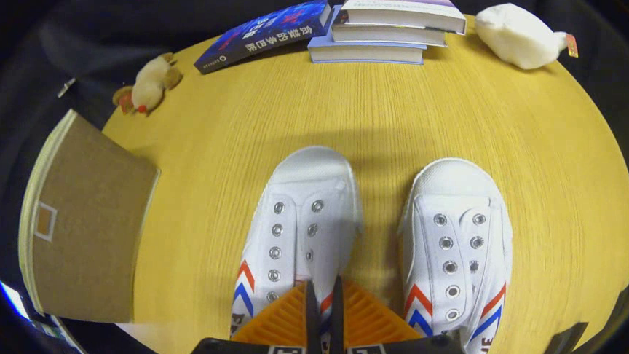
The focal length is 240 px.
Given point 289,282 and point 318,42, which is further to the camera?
point 318,42

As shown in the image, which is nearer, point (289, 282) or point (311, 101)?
point (289, 282)

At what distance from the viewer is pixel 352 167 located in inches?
8.72

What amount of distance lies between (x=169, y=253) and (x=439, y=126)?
1.117 feet

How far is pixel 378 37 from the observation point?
0.26 metres

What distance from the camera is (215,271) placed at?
0.673ft

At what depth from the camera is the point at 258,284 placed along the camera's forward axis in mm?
143

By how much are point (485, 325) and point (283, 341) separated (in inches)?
4.87

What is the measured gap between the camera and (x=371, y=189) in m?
0.21

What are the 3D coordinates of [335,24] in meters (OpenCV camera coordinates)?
(0.025, -0.244, 0.266)

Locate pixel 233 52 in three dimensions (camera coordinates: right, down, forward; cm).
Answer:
(-14.6, -25.6, 35.3)

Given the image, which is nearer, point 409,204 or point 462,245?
point 462,245

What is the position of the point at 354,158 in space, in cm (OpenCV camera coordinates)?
(3.9, -2.1, 22.6)

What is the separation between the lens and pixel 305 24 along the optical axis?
29.1 centimetres

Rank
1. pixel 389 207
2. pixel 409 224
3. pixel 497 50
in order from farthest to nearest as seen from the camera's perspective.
pixel 497 50
pixel 389 207
pixel 409 224

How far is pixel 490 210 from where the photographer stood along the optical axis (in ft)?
0.43

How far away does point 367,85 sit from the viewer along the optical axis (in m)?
0.27

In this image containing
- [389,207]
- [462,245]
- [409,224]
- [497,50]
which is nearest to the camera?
[462,245]

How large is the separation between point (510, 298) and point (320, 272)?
16.7cm

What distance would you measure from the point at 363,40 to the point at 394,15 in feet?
0.21

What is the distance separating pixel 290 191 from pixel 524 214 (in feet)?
0.69

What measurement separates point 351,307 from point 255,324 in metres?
0.05

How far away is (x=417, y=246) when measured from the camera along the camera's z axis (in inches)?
5.28
